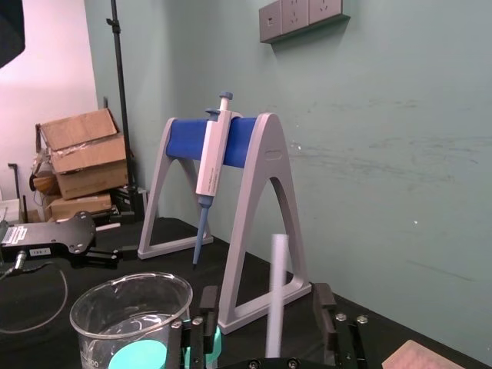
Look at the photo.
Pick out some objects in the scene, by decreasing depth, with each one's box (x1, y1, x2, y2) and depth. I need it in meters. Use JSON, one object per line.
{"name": "cardboard box", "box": [39, 109, 128, 200], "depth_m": 1.634}
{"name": "cardboard box", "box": [49, 194, 111, 221], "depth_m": 1.564}
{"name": "pipette stand", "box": [138, 113, 311, 334], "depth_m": 0.367}
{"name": "glass beaker", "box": [70, 273, 193, 369], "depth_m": 0.275}

